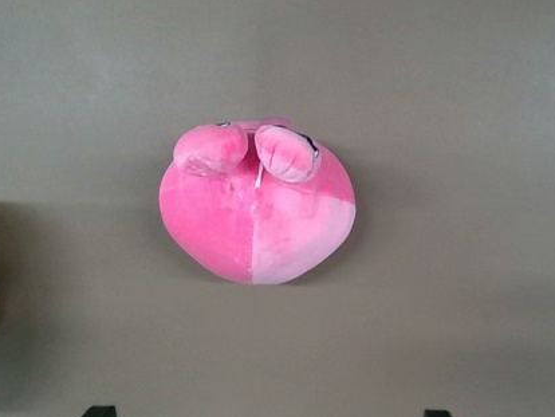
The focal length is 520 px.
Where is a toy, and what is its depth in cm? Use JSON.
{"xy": [255, 197], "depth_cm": 43.5}
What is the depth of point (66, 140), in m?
0.57
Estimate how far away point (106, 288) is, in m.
0.60
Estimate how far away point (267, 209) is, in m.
0.44
